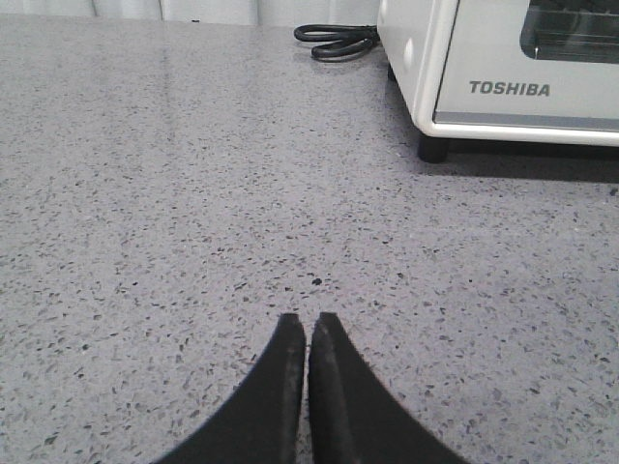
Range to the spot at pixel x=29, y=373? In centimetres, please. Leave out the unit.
15.8
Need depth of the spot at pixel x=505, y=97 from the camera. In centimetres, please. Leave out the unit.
24.1
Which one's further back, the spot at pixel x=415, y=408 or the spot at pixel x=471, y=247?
spot at pixel x=471, y=247
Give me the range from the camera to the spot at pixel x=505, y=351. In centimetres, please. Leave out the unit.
17.0
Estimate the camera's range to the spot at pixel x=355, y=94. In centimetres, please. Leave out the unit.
37.8
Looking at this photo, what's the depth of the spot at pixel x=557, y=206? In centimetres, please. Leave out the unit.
24.7
